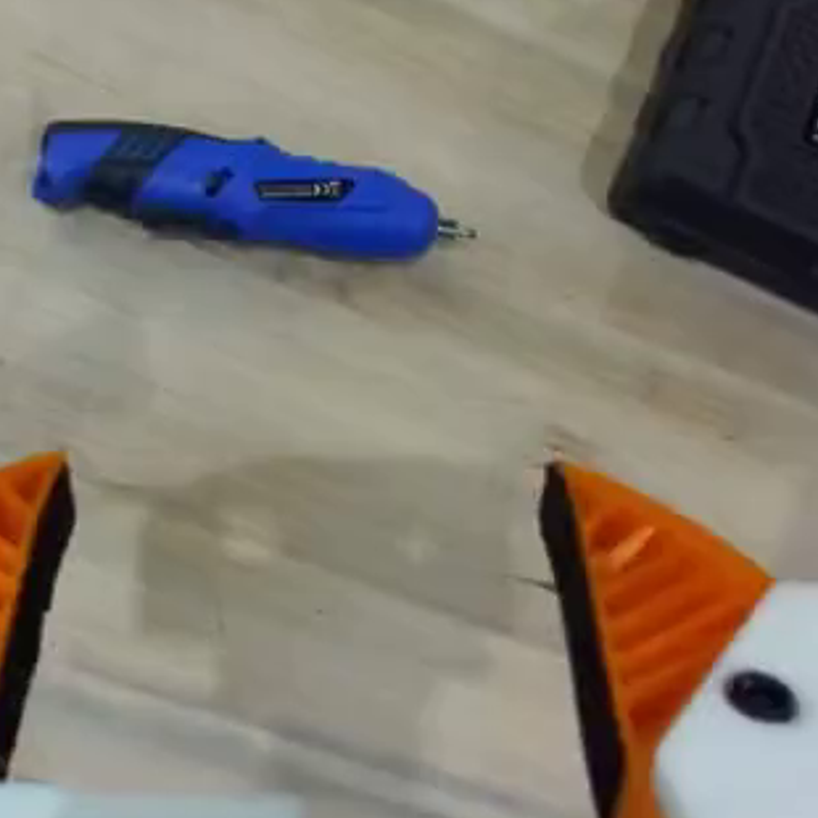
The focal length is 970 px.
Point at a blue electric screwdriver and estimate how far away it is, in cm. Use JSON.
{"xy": [178, 178], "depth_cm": 47.3}
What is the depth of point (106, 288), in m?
0.51
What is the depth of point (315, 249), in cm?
49.8
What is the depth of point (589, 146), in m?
0.55
